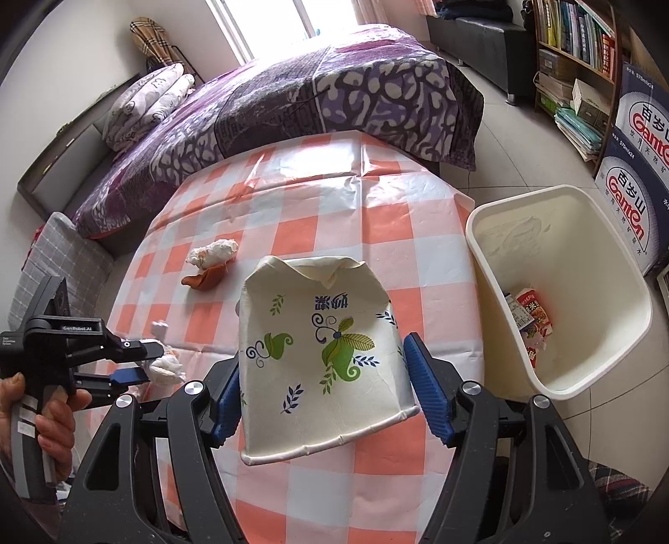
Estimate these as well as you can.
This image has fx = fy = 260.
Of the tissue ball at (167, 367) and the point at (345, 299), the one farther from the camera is the tissue ball at (167, 367).
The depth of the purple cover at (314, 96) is forty-three centimetres.
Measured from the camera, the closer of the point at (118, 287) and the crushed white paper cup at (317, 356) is the crushed white paper cup at (317, 356).
